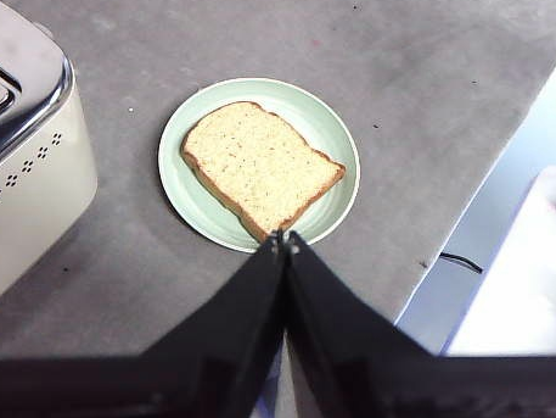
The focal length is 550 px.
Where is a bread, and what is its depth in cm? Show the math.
Pixel: (257, 165)
Edges: (212, 112), (306, 208)
Apparent size = √((306 − 212)² + (208 − 112)²) = 134 px
True size ≈ 14.1 cm
Depth = focal length × true size / apparent size = 550 × 14.1 / 134 = 57.9 cm
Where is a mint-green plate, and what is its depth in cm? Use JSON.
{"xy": [301, 107], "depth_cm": 60.9}
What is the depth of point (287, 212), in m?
0.523
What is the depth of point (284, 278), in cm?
10.7
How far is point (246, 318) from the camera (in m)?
0.088
